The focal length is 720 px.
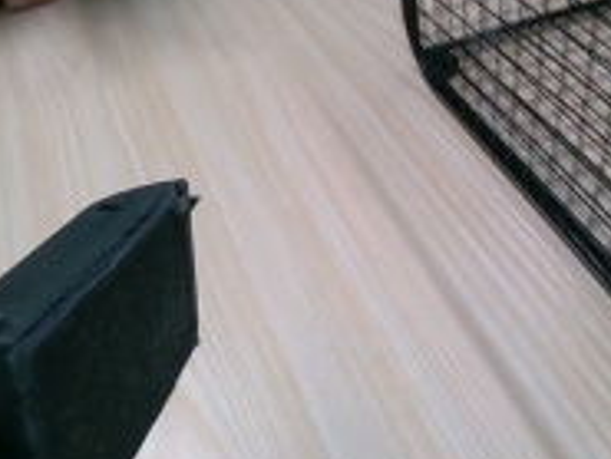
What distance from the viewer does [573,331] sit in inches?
9.08

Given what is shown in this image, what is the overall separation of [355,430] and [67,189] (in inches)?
6.80

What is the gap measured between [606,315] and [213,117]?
0.202 metres

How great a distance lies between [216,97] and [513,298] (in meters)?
0.186

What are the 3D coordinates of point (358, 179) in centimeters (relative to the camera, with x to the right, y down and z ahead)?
(2.3, -2.1, 30.0)

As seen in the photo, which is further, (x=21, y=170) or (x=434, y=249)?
(x=21, y=170)

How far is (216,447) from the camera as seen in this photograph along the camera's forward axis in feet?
0.738

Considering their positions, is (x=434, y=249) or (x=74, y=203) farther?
(x=74, y=203)

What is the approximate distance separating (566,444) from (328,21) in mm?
274

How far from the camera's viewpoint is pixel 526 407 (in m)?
0.215

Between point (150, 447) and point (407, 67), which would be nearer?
point (150, 447)

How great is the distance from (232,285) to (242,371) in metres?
0.038

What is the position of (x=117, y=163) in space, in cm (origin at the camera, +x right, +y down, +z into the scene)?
(-8.2, -3.0, 33.2)

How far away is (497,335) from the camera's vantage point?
23.5 cm

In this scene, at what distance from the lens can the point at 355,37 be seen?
383 millimetres

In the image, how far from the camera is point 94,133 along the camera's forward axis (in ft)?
1.154

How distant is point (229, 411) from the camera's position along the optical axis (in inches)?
9.16

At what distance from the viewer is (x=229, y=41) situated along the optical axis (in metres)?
0.398

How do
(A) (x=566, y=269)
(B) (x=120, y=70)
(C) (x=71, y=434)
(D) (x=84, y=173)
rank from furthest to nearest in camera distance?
(B) (x=120, y=70)
(D) (x=84, y=173)
(A) (x=566, y=269)
(C) (x=71, y=434)

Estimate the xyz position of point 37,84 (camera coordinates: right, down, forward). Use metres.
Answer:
(-0.136, -0.076, 0.390)

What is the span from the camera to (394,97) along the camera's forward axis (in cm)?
34.0

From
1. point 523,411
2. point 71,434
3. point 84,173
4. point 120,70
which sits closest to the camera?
point 71,434

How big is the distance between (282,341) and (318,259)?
38 millimetres
